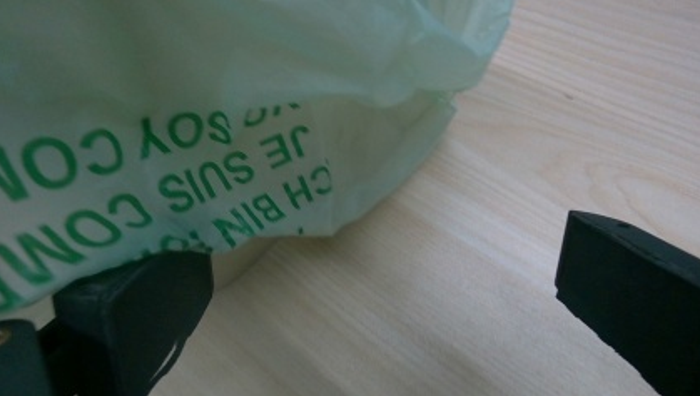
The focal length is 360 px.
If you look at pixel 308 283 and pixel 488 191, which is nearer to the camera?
pixel 308 283

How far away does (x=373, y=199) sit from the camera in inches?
5.92

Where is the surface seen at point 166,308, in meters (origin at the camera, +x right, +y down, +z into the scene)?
(-0.034, 0.021, 0.067)

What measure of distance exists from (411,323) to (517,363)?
1.43 inches

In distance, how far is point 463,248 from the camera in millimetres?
144

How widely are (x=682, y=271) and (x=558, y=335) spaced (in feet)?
0.25

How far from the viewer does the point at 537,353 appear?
12.2 cm

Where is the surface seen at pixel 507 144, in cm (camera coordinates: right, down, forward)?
(7.5, -2.6, 17.4)

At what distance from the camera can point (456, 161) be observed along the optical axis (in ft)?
0.55

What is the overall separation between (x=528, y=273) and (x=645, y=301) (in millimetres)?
73

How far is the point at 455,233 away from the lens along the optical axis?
0.486 ft

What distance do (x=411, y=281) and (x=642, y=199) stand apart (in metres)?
0.11

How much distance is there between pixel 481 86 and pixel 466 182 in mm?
68

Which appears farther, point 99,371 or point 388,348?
point 388,348

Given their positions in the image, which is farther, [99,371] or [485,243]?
[485,243]

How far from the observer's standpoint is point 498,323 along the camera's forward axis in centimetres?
12.8

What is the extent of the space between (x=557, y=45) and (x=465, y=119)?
89mm

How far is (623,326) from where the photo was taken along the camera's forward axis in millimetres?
71

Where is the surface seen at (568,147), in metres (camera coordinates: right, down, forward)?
(0.104, -0.024, 0.171)

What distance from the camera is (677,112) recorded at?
18.2 cm

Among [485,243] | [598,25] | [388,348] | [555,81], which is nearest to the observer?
[388,348]

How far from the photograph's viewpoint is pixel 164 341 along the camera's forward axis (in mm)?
67

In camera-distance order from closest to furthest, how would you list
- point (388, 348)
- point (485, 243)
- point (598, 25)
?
point (388, 348) < point (485, 243) < point (598, 25)
